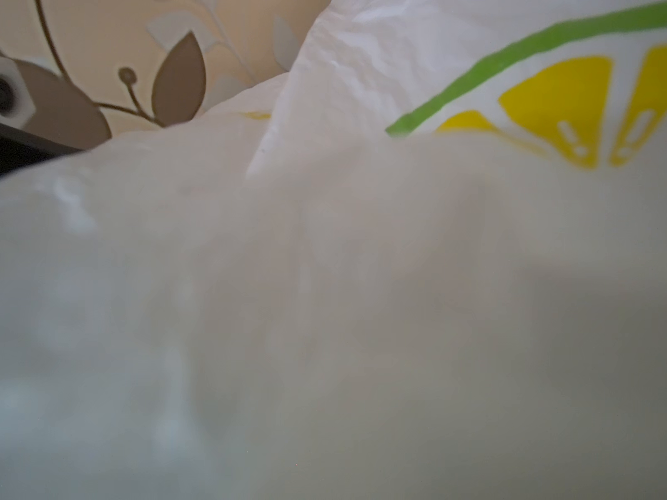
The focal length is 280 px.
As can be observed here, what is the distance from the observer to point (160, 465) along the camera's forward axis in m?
0.063

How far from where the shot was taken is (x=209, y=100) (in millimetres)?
373

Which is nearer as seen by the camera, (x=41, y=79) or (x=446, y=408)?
(x=446, y=408)

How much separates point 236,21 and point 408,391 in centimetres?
45.2

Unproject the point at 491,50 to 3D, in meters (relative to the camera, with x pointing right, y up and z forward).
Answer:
(0.058, 0.069, 0.104)

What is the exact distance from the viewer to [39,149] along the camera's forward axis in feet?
0.375

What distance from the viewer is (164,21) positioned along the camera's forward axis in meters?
0.309

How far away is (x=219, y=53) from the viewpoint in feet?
1.181

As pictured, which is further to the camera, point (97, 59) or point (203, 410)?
point (97, 59)

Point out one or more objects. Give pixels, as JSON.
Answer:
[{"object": "printed lemon slice", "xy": [560, 95]}]

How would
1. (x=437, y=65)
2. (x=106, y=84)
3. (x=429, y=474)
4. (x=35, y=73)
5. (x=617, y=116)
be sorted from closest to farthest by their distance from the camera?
(x=429, y=474)
(x=617, y=116)
(x=437, y=65)
(x=35, y=73)
(x=106, y=84)

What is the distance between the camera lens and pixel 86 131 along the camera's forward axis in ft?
0.983

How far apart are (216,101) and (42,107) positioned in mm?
182

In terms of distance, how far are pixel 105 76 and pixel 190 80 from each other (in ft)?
0.298

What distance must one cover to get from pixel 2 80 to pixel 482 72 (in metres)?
0.255

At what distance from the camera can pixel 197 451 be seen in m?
0.066

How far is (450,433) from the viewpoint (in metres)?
0.065

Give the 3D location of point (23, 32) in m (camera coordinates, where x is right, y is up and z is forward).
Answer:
(-0.290, 0.191, 0.245)
